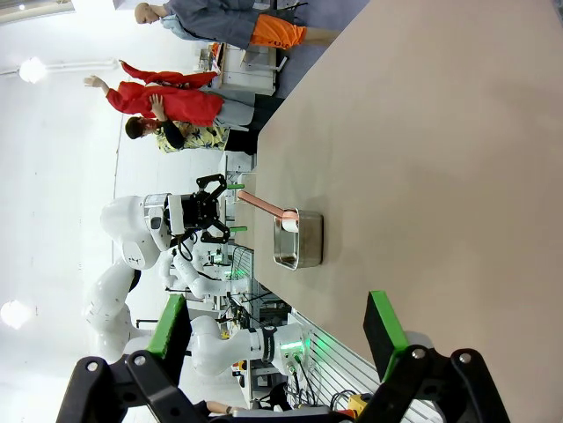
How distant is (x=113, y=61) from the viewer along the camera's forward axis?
4081 millimetres

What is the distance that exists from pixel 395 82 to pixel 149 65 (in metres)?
4.964

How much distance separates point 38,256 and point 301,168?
5.003 m

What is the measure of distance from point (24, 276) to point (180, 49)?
4330 mm

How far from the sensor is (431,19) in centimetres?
32.1

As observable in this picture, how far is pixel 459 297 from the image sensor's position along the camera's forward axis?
0.292 metres

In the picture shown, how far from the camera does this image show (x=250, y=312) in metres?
2.186

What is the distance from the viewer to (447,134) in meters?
0.318

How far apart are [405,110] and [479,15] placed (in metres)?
0.168

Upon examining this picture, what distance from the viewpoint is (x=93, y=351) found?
4279 mm

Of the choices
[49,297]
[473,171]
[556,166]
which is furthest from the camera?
[49,297]

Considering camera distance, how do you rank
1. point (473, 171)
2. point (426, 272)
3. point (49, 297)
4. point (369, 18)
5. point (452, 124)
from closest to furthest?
point (473, 171) < point (452, 124) < point (426, 272) < point (369, 18) < point (49, 297)

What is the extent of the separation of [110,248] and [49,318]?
1633 millimetres

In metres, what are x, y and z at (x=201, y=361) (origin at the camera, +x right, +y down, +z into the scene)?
(-0.261, 0.468, 0.943)

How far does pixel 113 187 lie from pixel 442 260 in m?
4.954

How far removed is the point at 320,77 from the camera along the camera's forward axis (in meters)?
0.666

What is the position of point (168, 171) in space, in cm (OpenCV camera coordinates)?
(-177.3, -71.4, 472.5)

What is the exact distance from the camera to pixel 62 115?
397.6 cm

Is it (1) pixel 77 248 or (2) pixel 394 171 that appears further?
(1) pixel 77 248

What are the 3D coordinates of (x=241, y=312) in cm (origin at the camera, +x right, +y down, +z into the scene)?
(-30.9, 71.5, 232.6)

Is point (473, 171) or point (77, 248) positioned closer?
point (473, 171)

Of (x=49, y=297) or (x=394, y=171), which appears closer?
(x=394, y=171)

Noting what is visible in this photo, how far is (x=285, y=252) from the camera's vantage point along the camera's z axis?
0.779 meters
